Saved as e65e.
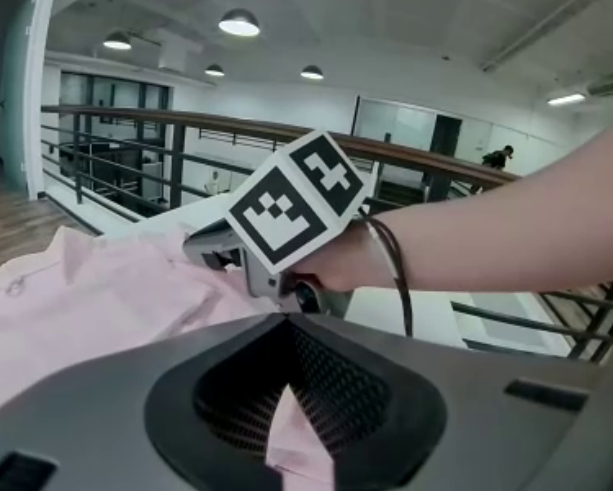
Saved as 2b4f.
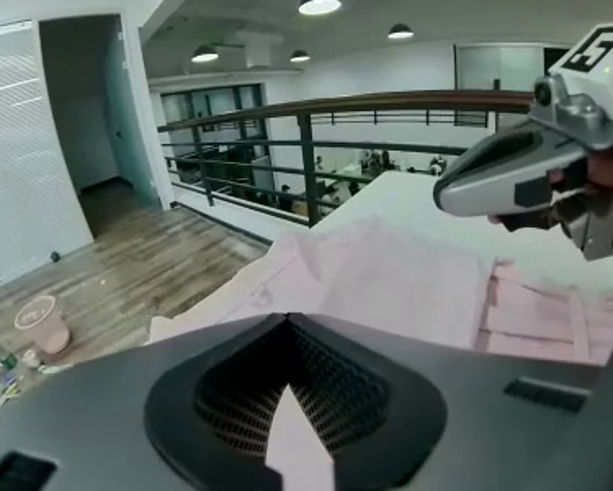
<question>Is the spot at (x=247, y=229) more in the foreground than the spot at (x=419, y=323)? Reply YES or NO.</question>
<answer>NO</answer>
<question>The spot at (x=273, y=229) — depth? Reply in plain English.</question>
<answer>It's roughly 1.86 m from the lens.</answer>
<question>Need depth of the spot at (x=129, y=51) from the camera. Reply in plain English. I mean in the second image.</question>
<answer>Maybe 1.68 m.</answer>
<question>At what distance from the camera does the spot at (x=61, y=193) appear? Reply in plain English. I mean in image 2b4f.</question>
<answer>Depth: 1.72 m.</answer>
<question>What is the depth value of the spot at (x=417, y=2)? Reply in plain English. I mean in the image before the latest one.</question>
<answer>The spot at (x=417, y=2) sits about 2.72 m away.</answer>
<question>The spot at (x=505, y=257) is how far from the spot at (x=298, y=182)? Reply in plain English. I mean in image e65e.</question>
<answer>roughly 0.14 m</answer>
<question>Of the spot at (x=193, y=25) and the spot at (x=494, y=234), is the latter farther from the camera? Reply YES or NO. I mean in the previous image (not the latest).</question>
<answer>NO</answer>
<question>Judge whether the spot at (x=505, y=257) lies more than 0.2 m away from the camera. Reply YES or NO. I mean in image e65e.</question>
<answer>NO</answer>
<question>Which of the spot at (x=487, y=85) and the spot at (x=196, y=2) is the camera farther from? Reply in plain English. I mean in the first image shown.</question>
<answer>The farther one is the spot at (x=487, y=85).</answer>
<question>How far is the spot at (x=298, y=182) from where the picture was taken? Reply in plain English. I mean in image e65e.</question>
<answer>I'd say 0.14 m.</answer>
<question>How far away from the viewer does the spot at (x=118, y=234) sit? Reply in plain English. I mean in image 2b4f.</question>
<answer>It's 2.18 m away.</answer>
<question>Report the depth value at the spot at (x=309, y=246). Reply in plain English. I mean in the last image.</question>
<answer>Estimated at 0.37 m.</answer>
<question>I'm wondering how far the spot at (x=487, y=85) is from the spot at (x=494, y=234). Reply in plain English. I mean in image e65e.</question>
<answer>Straight line: 7.17 m.</answer>
